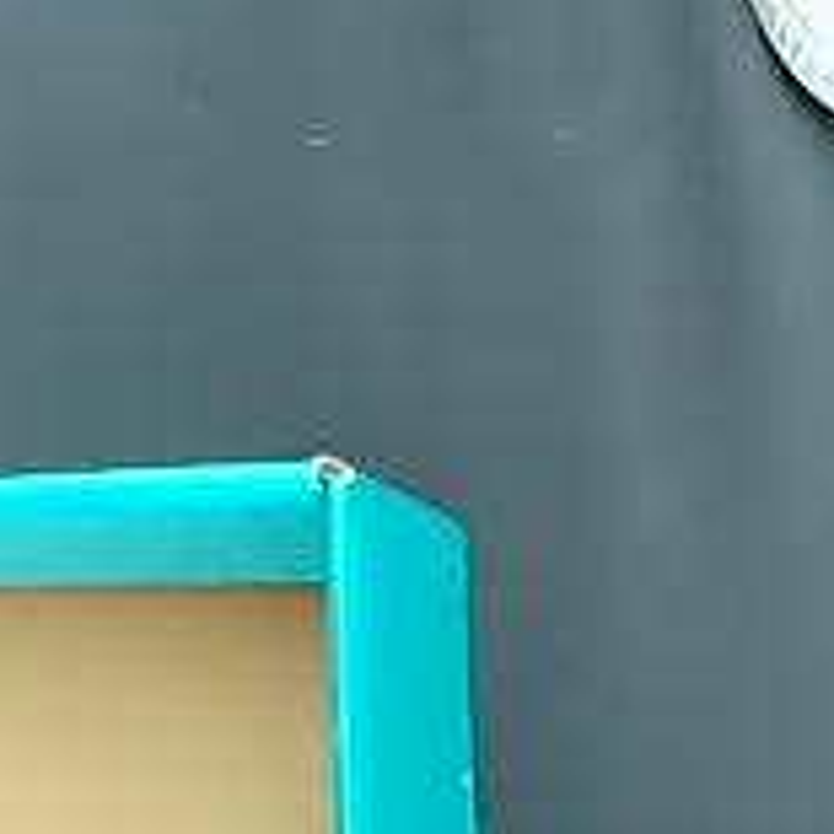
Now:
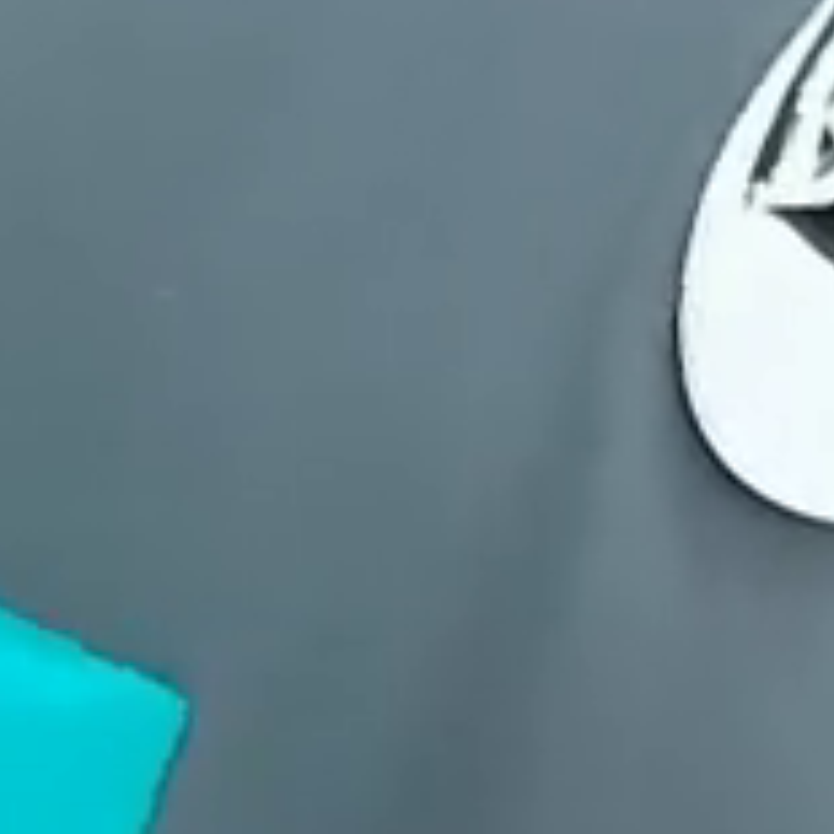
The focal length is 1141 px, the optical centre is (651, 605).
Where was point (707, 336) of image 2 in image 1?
[804, 16]
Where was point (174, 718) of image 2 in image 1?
[458, 536]
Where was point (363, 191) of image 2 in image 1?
[423, 19]
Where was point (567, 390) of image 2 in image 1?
[690, 114]
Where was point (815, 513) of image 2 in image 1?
out of view
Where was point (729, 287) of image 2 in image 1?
out of view
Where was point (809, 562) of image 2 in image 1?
out of view
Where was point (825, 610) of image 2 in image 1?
out of view
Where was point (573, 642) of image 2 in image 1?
[791, 323]
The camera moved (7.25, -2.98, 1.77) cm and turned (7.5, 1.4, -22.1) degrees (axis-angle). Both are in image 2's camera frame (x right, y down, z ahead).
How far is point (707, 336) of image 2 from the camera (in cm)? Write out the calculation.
Match in image 1: (804, 16)
Lens distortion: too large to triangulate
Depth ≈ 29.3 cm
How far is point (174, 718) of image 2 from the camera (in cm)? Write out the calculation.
Match in image 1: (458, 536)
Lens distortion: too large to triangulate
Depth ≈ 28.9 cm
